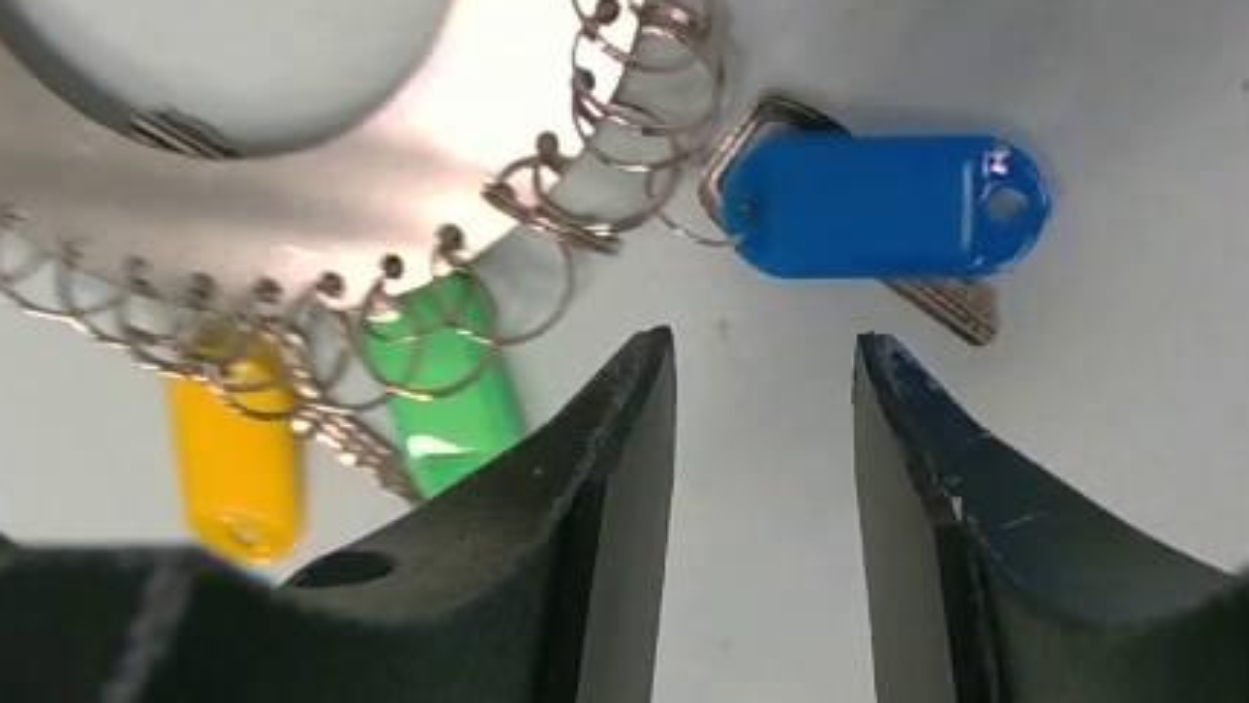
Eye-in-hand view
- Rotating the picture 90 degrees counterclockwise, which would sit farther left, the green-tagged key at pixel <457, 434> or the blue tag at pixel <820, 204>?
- The blue tag.
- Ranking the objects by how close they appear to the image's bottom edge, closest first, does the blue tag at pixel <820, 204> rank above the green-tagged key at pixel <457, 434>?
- No.
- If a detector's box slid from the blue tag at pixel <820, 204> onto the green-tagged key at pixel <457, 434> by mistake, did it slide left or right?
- Left.
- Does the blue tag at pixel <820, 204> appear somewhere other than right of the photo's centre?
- No.
